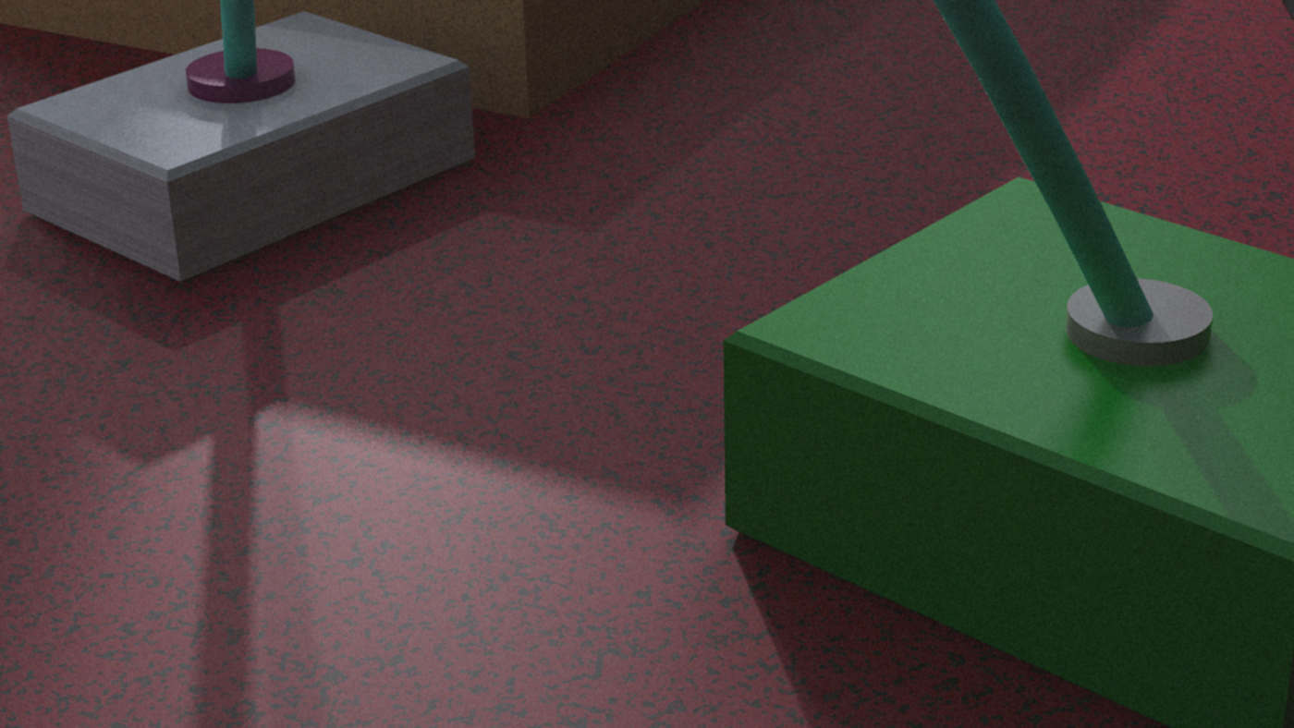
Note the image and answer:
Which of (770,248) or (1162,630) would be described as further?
(770,248)

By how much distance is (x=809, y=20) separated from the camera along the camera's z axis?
73.4cm

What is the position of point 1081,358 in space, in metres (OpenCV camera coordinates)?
(0.083, -0.001, 0.423)

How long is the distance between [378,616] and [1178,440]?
15.7 centimetres

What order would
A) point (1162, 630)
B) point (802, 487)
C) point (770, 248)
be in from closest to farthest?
1. point (1162, 630)
2. point (802, 487)
3. point (770, 248)

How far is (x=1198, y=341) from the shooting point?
421mm

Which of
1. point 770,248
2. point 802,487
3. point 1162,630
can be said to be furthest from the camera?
point 770,248

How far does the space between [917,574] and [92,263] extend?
10.26 inches

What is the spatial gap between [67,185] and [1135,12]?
0.354 metres

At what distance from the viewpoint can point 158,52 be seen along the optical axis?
723mm

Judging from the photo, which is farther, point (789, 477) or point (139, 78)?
point (139, 78)

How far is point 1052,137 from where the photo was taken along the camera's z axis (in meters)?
0.380

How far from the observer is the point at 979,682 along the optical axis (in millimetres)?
411

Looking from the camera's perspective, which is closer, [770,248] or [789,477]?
[789,477]

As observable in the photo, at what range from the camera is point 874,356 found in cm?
42.6

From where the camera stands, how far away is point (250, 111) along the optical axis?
589mm

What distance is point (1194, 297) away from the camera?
0.433 m

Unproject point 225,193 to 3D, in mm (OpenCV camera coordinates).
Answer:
(-108, -44, 569)

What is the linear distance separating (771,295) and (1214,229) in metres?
0.123

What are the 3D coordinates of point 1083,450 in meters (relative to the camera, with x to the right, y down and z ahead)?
(0.077, 0.015, 0.393)

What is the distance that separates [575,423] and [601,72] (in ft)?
0.730

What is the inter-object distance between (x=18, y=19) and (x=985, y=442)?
18.14 inches

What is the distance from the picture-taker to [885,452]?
41.8 cm
